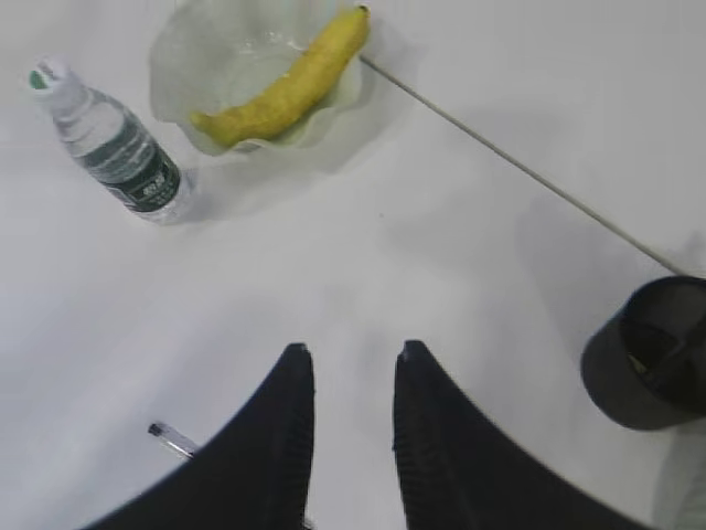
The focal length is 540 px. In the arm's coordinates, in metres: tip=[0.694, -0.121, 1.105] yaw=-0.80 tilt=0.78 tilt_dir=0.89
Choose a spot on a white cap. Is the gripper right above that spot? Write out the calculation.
White cap: pixel (60, 91)
Going straight down, the gripper lands at: (392, 416)
Offset right in the picture ≈ -0.212 m
Offset up in the picture ≈ 0.209 m
Picture right, in the arm's axes = (cos(yaw), sin(yaw)) = (cos(-0.80), sin(-0.80)) = (0.697, -0.717)
Picture up, in the arm's axes = (-sin(yaw), cos(yaw)) = (0.717, 0.697)
Move = offset right × picture right + offset up × picture up = -0.212 × (0.697, -0.717) + 0.209 × (0.717, 0.697) = (0.002, 0.298) m
New position = tip + move = (0.694, -0.121) + (0.002, 0.298) = (0.696, 0.177) m
Length of the move = √(0.002² + 0.298²) = 0.298 m
Lined up (within 0.02 m)? 0.298 ≥ 0.02, so no
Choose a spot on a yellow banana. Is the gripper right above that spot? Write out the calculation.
Yellow banana: pixel (263, 118)
Going straight down, the gripper lands at: (392, 416)
Offset right in the picture ≈ -0.111 m
Offset up in the picture ≈ 0.270 m
Picture right, in the arm's axes = (cos(yaw), sin(yaw)) = (cos(-0.80), sin(-0.80)) = (0.697, -0.717)
Picture up, in the arm's axes = (-sin(yaw), cos(yaw)) = (0.717, 0.697)
Move = offset right × picture right + offset up × picture up = -0.111 × (0.697, -0.717) + 0.270 × (0.717, 0.697) = (0.116, 0.268) m
New position = tip + move = (0.694, -0.121) + (0.116, 0.268) = (0.810, 0.147) m
Length of the move = √(0.116² + 0.268²) = 0.292 m
Lined up (within 0.02 m)? 0.292 ≥ 0.02, so no
